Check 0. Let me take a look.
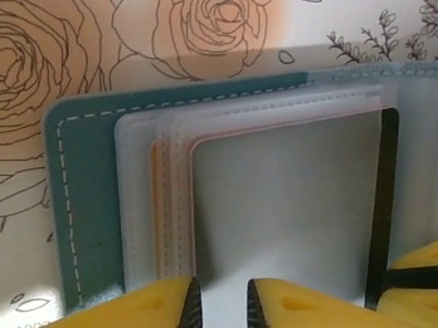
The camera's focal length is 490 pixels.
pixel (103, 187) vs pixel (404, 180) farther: pixel (404, 180)
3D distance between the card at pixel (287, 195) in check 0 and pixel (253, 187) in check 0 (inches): 0.4
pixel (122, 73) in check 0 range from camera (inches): 3.7
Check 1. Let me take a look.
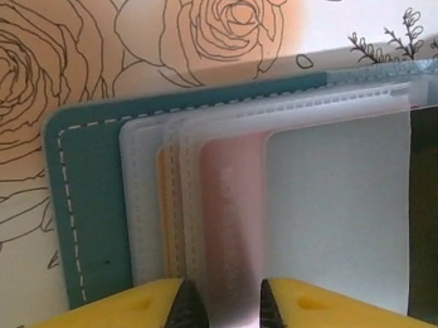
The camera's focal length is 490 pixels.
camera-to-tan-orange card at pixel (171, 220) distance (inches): 3.6
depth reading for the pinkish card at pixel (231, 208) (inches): 3.7
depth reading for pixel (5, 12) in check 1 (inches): 2.9
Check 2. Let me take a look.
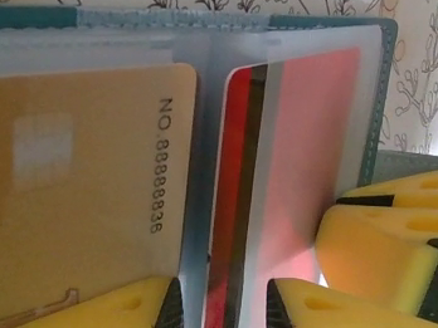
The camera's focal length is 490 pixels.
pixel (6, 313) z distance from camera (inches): 2.8
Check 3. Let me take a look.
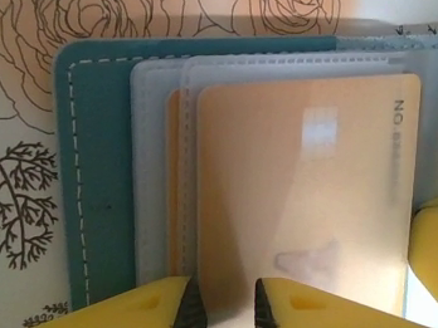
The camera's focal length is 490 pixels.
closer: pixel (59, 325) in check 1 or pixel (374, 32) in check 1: pixel (59, 325) in check 1
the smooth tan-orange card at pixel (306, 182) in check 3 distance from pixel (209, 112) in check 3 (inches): 1.0
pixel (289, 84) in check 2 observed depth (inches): 3.9
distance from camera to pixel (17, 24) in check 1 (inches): 3.0
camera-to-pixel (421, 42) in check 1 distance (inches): 4.6
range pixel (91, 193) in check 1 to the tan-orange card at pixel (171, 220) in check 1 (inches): 0.6
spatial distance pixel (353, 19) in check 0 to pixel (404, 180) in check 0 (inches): 1.6
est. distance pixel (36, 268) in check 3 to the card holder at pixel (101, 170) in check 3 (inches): 0.9
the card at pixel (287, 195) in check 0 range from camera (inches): 4.3
